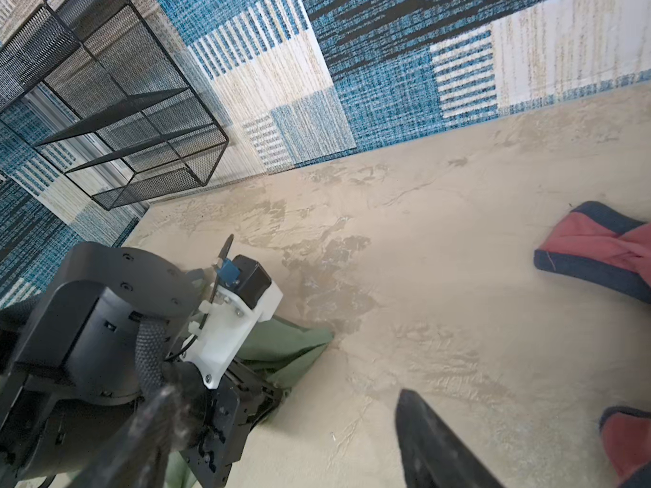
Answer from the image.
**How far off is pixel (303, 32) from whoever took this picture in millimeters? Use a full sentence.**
Pixel (303, 32) sits 459 mm from the camera.

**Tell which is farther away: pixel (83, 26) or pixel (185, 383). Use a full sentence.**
Between pixel (83, 26) and pixel (185, 383), the more distant from the lens is pixel (83, 26).

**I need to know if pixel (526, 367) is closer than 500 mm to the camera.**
Yes.

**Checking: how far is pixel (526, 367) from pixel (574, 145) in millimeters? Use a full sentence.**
Between pixel (526, 367) and pixel (574, 145), the distance is 248 mm.

